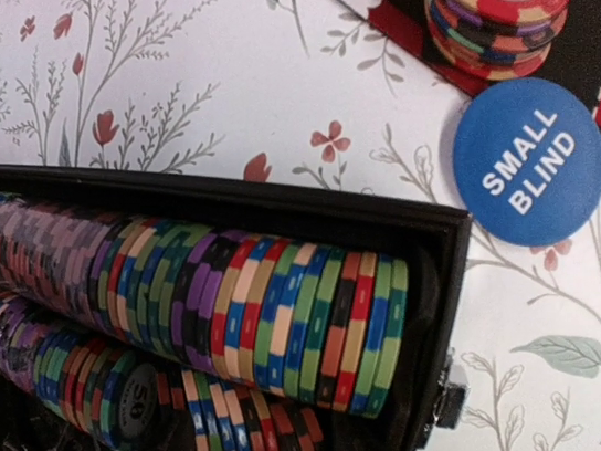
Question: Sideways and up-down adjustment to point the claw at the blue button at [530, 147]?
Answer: right: 7.5 centimeters, then up: 7.3 centimeters

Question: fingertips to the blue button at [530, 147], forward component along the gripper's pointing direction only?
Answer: approximately 2.5 centimeters

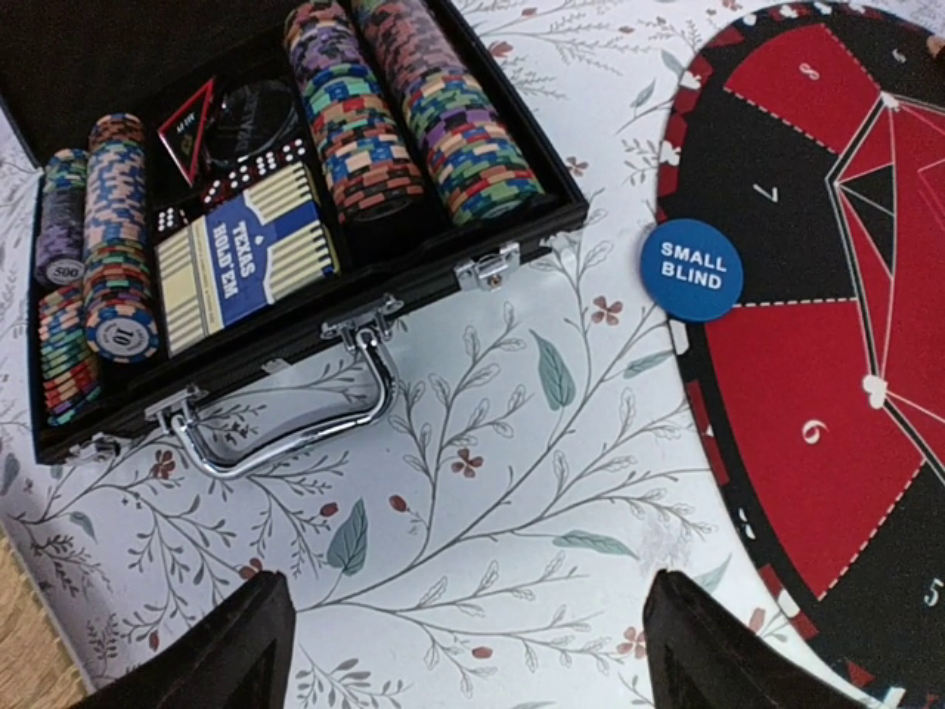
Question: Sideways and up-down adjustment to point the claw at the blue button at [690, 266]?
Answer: right: 9.7 centimeters, then up: 3.1 centimeters

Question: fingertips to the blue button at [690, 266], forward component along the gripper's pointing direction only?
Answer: approximately 13.9 centimeters

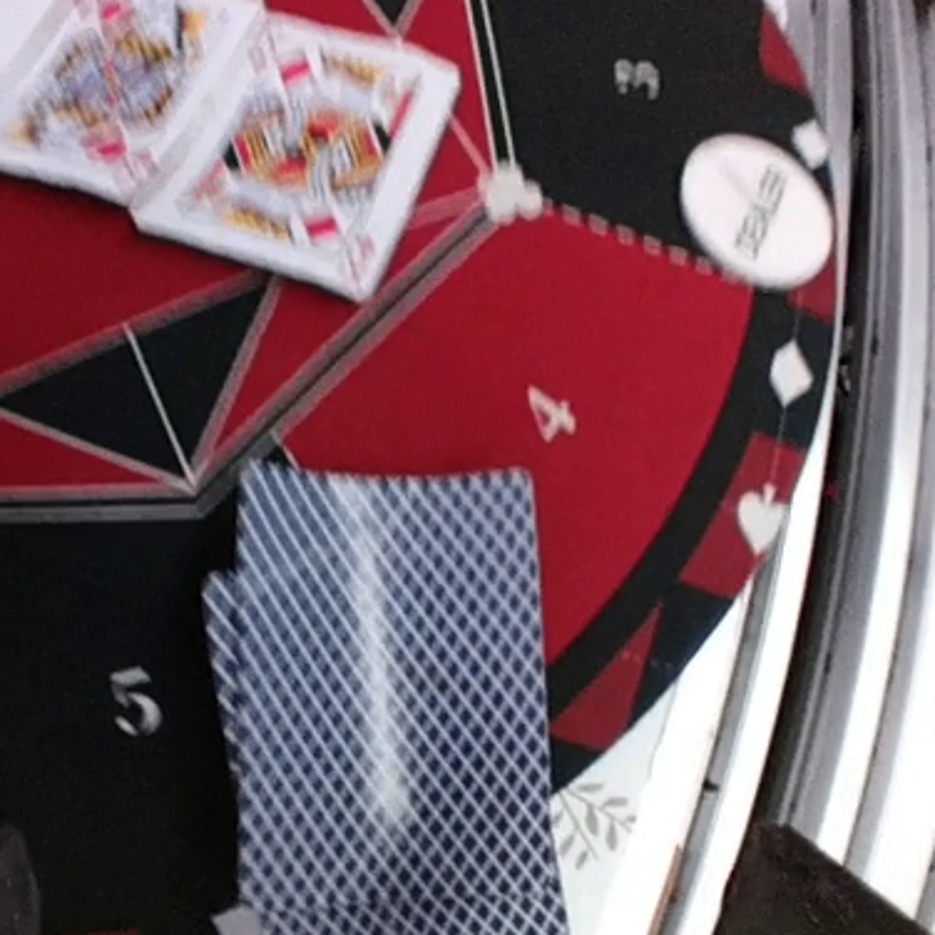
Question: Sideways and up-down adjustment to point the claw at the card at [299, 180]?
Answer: left: 2.1 centimeters, then up: 6.0 centimeters

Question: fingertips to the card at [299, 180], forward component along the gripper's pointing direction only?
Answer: approximately 15.8 centimeters

